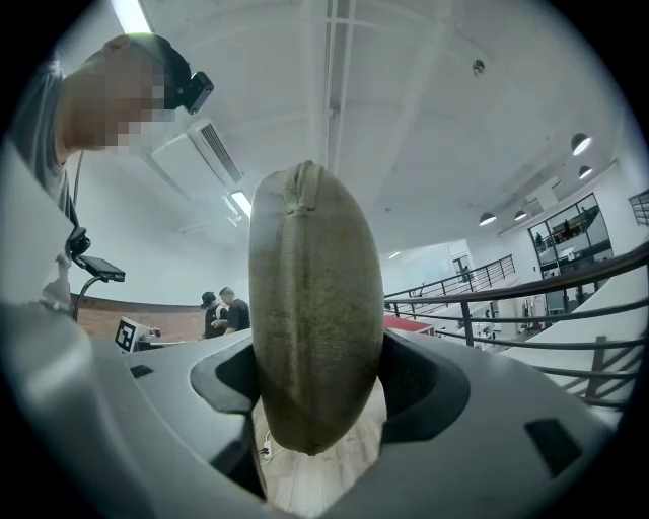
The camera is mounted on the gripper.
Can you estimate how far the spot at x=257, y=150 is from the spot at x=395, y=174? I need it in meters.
3.19
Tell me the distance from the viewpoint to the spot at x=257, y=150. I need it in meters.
2.00
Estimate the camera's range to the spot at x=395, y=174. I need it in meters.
3.36
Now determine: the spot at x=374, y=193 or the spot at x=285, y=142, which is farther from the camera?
spot at x=374, y=193
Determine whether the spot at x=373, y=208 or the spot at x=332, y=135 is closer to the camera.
spot at x=332, y=135
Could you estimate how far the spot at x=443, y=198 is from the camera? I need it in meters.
4.53
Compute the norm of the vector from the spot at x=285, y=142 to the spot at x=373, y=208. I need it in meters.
3.41
